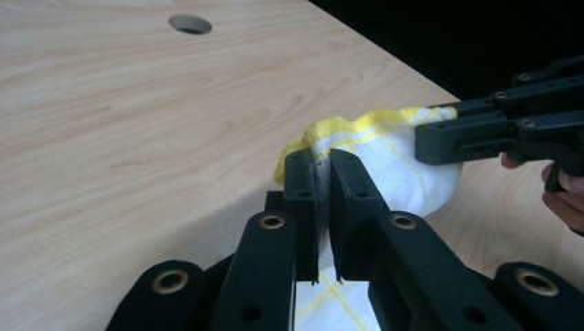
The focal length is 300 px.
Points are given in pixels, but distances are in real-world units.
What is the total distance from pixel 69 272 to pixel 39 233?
30mm

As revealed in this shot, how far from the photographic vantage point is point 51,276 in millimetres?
150

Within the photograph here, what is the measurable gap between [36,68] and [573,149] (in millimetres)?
355

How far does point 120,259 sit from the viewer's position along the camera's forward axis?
163mm

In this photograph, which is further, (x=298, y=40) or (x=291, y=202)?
(x=298, y=40)

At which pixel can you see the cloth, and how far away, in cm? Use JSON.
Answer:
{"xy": [405, 171], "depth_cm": 14.4}

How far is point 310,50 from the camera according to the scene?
0.395 m

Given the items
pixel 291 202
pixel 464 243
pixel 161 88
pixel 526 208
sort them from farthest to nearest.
1. pixel 526 208
2. pixel 161 88
3. pixel 464 243
4. pixel 291 202

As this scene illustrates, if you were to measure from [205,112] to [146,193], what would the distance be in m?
0.095

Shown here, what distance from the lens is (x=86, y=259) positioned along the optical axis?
0.159 metres

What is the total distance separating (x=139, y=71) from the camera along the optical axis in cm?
27.4

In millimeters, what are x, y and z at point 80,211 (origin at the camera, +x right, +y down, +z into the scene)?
(-125, 27, 175)

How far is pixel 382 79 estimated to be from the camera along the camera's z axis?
39.4cm

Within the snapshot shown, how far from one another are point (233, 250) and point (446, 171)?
131mm

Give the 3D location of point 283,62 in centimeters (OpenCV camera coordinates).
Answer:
(-1.1, -12.2, 35.4)

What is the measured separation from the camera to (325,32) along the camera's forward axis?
0.447 m

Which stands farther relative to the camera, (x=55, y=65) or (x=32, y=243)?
(x=55, y=65)

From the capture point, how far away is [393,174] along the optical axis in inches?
5.23
